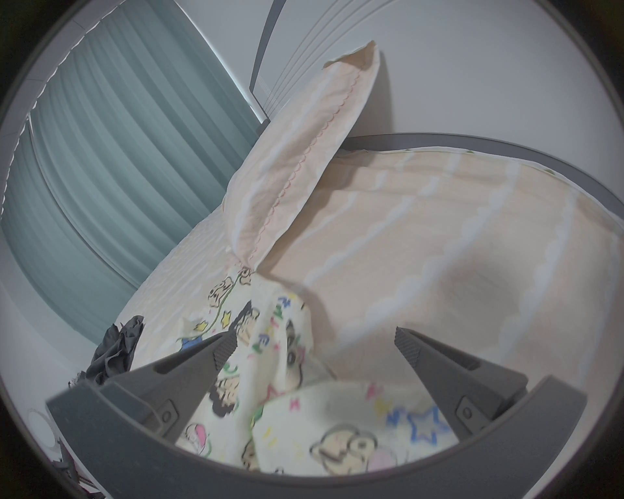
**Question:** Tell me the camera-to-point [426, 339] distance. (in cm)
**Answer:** 6.5 cm

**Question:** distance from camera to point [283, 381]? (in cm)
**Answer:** 9.7 cm

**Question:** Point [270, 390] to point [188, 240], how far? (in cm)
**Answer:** 87.2 cm

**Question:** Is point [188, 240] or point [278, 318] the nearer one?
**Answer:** point [278, 318]

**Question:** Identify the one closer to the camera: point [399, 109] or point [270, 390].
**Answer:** point [270, 390]

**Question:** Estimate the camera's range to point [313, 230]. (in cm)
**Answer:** 23.7 cm

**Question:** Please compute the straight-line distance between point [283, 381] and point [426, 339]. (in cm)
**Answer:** 9.4 cm

